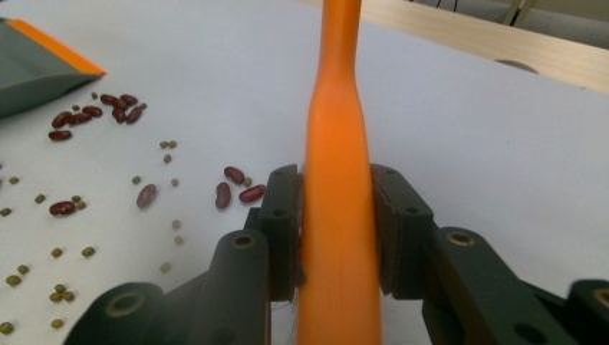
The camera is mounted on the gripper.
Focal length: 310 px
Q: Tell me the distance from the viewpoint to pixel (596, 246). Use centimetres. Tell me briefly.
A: 15.6 centimeters or so.
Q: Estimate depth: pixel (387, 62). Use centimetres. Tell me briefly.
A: About 25.9 centimeters.
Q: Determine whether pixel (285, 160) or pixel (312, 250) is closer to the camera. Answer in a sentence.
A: That's pixel (312, 250).
